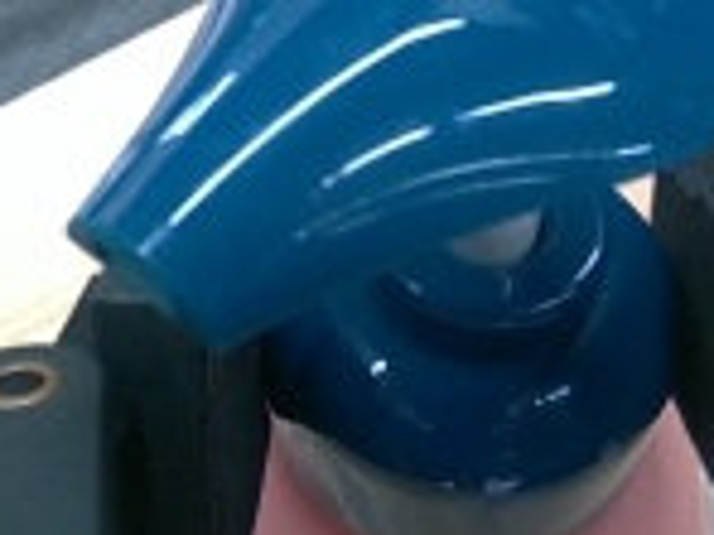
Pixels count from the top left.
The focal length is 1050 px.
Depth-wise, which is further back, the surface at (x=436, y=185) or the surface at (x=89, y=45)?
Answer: the surface at (x=89, y=45)
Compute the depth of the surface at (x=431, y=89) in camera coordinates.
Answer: 0.063 meters
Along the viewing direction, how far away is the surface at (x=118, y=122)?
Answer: 0.384 meters
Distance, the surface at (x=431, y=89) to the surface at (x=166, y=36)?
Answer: 0.365 meters
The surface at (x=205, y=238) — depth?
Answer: 0.066 meters
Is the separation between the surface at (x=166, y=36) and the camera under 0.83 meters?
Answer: yes
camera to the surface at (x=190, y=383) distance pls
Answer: 0.079 meters
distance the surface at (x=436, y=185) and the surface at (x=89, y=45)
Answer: 1.359 meters
